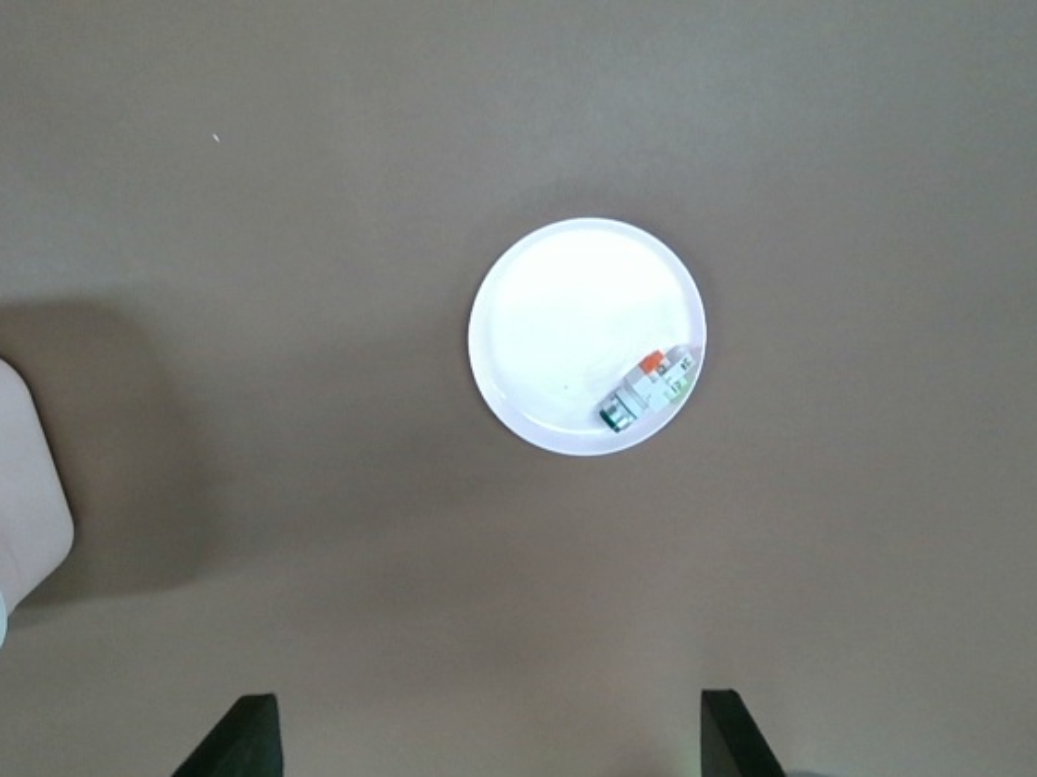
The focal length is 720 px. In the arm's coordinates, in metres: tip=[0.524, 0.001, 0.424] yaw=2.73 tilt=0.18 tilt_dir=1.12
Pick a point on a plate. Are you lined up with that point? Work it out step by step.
Plate: at (584, 296)
Where the gripper would land: (520, 362)
Offset right in the image ≈ 0.051 m
Offset up in the image ≈ 0.052 m
Image right, in the arm's axes = (cos(yaw), sin(yaw)) = (cos(2.73), sin(2.73)) = (-0.916, 0.400)
Image up, in the arm's axes = (-sin(yaw), cos(yaw)) = (-0.400, -0.916)
Move = offset right * image right + offset up * image up = 0.051 * (-0.916, 0.400) + 0.052 * (-0.400, -0.916) = (-0.068, -0.027) m
New position = tip + move = (0.524, 0.001) + (-0.068, -0.027) = (0.456, -0.026) m
Distance to move = sqrt((-0.068)^2 + (-0.027)^2) = 0.073 m
Lined up (within 0.02 m)? 0.073 >= 0.02, so no
